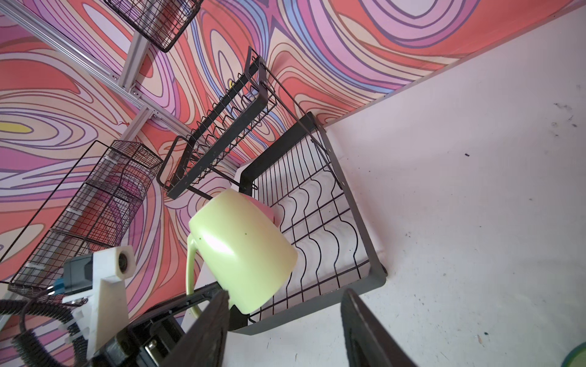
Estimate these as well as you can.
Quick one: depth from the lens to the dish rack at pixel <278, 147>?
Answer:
601 mm
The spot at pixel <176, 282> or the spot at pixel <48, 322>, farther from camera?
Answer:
The spot at pixel <176, 282>
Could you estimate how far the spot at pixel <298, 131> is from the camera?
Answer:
572 mm
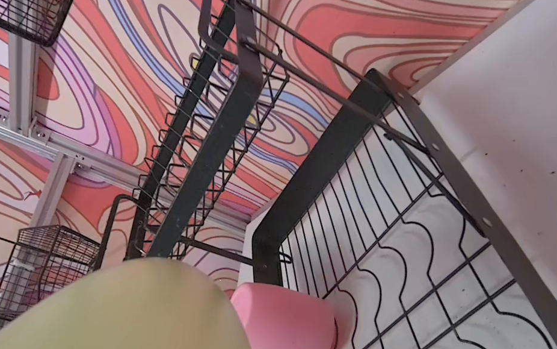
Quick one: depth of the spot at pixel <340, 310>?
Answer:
441 mm
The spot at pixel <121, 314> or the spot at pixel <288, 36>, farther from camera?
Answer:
The spot at pixel <288, 36>
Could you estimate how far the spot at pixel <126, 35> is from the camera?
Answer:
578 mm
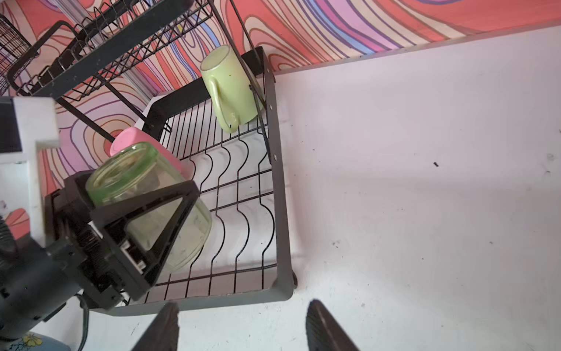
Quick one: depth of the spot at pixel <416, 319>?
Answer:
243 mm
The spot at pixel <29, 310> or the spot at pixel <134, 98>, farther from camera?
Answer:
The spot at pixel <134, 98>
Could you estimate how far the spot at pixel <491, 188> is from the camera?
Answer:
280 mm
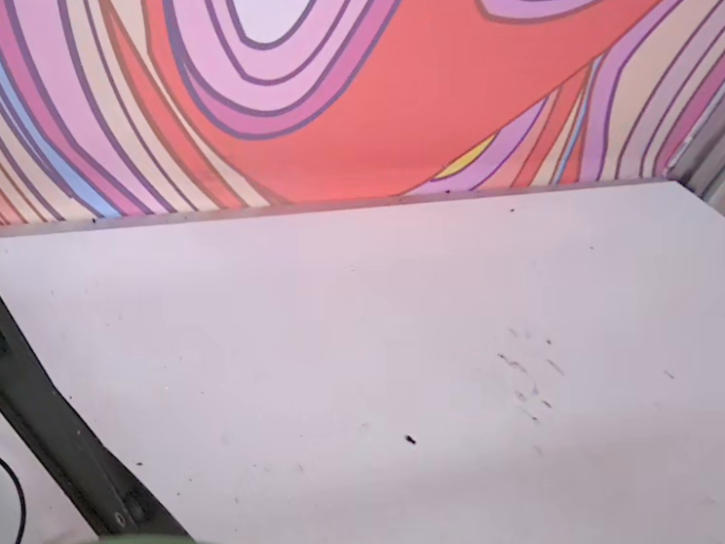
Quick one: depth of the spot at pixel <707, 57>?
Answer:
678 mm
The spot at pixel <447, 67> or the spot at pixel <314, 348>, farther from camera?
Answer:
The spot at pixel <447, 67>
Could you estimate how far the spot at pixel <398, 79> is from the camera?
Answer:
524 mm
